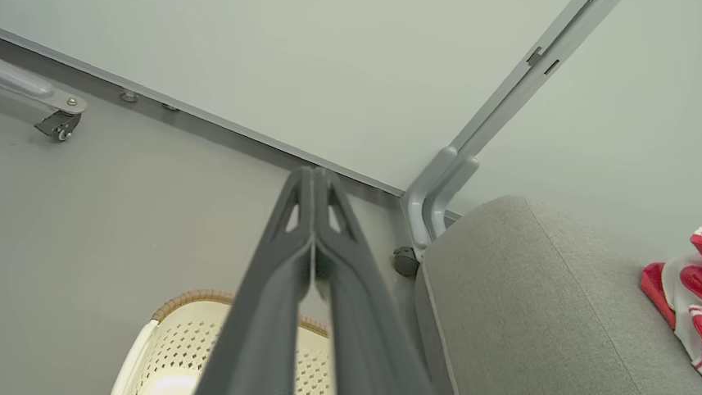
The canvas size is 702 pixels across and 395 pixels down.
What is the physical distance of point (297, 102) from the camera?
2.661 feet

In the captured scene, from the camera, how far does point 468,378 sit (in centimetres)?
59.1

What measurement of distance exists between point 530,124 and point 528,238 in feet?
1.26

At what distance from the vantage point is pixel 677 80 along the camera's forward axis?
2.841 ft

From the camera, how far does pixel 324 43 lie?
0.73 metres

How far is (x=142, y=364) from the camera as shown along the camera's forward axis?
1.322 ft

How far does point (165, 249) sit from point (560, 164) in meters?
0.88

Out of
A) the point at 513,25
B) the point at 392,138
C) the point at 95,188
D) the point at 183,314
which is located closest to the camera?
the point at 183,314

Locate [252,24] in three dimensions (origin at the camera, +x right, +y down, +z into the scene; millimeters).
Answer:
(-177, -316, 692)

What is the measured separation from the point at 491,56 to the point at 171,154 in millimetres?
662

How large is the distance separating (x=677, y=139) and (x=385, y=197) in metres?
0.67

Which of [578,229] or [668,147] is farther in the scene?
[668,147]

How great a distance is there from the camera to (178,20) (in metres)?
0.67

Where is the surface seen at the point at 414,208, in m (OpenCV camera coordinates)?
(0.149, 0.024, 0.980)

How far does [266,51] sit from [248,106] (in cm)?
12.8

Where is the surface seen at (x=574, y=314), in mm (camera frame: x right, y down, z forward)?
(265, 138, 522)

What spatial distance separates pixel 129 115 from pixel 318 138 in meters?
0.41

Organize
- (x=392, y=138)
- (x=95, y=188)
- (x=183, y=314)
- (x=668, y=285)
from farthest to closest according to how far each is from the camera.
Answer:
(x=392, y=138)
(x=95, y=188)
(x=668, y=285)
(x=183, y=314)

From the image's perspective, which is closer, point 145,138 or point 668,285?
point 668,285

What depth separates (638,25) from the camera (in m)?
0.78

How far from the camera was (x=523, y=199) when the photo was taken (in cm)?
68.9

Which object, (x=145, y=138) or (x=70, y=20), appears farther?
(x=145, y=138)

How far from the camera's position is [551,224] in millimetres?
633
